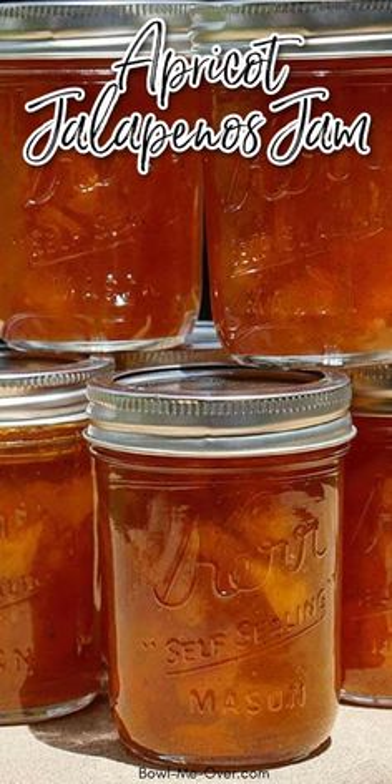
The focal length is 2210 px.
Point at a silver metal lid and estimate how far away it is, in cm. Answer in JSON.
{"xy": [221, 411], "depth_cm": 58.3}
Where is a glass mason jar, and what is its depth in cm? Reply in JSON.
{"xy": [221, 558], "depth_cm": 58.3}
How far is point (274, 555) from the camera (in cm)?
58.6
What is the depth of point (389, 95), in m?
0.610
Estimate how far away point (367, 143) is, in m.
0.611
